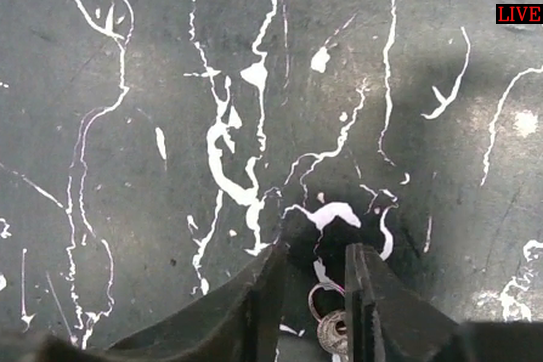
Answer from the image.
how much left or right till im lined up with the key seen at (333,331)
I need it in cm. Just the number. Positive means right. +0.6
